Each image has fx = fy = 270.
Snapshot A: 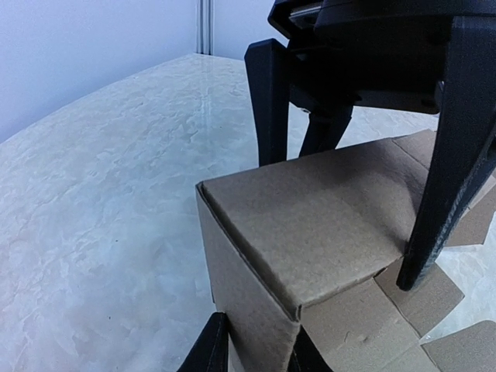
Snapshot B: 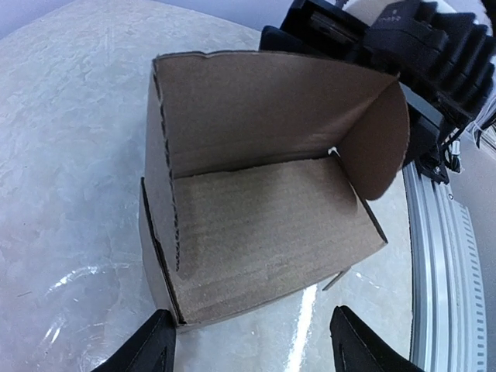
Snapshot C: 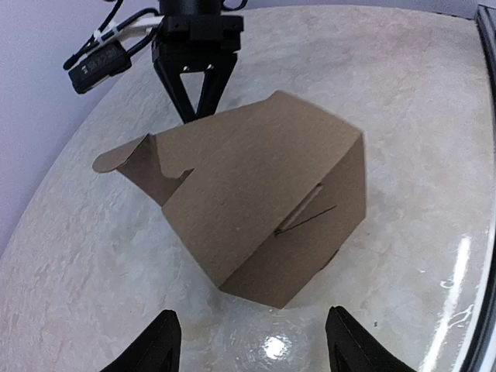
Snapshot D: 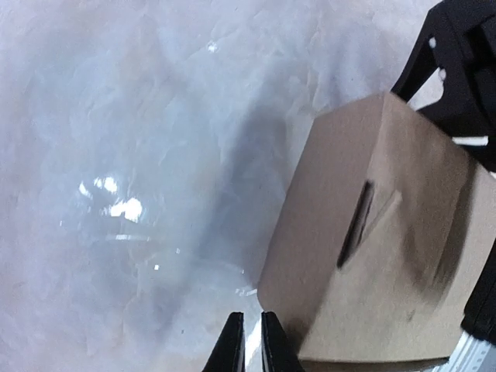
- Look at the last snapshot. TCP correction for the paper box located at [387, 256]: right by 4.6 centimetres, up by 2.9 centimetres
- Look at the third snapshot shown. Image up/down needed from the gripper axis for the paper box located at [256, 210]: up
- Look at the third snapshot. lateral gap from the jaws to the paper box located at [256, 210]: right by 0.2 centimetres
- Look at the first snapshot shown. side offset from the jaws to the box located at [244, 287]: left by 0.2 centimetres
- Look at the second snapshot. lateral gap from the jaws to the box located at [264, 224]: right by 0.5 centimetres
